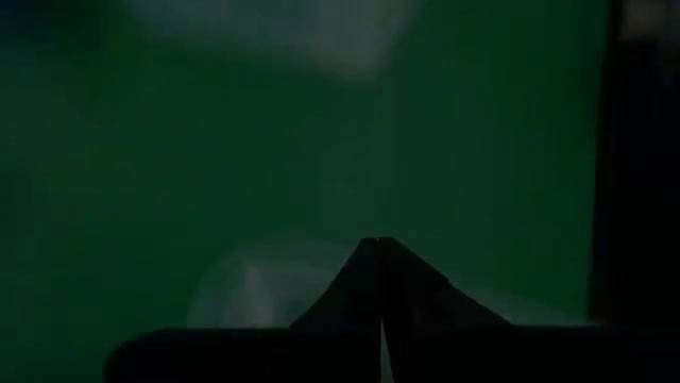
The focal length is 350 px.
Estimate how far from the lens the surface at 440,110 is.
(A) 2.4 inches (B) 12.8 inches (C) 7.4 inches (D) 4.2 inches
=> (B) 12.8 inches
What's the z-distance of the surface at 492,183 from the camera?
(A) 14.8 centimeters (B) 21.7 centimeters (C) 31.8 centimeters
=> (C) 31.8 centimeters
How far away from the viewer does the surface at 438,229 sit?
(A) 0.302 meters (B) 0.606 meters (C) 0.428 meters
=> (A) 0.302 meters
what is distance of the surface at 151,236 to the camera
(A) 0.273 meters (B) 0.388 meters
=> (A) 0.273 meters
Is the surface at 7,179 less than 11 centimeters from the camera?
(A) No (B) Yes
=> (A) No
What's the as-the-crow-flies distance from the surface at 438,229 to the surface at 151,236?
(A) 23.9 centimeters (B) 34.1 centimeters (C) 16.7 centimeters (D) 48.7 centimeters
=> (A) 23.9 centimeters
